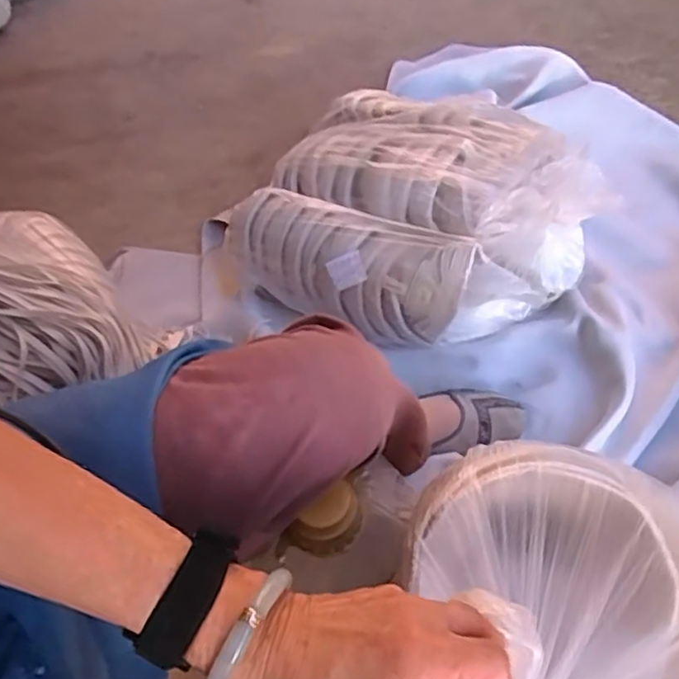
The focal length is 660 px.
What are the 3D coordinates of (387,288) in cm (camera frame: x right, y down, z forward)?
(6.0, -6.4, 83.1)

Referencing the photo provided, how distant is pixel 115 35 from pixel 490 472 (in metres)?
1.724

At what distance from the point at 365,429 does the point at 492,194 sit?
525 mm

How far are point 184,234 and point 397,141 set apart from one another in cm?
42.0

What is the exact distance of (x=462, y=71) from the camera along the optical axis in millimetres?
1304

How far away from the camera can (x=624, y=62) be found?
1.354m

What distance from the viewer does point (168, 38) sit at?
67.50 inches

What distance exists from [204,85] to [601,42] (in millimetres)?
876

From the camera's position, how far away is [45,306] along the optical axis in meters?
0.746

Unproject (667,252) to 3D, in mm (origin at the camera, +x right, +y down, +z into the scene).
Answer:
(485, -128, 980)

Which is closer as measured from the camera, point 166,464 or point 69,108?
point 166,464

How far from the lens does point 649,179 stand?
111.6 centimetres

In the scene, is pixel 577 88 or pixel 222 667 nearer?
pixel 222 667

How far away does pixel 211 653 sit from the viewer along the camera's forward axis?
0.291m

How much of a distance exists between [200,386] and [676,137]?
1076mm

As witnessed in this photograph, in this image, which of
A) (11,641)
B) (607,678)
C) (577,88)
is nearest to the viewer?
(607,678)

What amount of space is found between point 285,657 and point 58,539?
11.2 cm

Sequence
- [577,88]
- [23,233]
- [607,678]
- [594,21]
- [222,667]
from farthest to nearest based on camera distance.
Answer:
1. [594,21]
2. [577,88]
3. [23,233]
4. [607,678]
5. [222,667]

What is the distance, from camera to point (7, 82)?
1.530 m

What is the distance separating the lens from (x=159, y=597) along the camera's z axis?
0.970ft

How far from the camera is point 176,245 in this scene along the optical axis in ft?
3.742

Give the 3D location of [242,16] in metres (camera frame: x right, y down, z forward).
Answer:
(-0.263, -0.871, 1.778)

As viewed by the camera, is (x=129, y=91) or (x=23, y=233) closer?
(x=23, y=233)
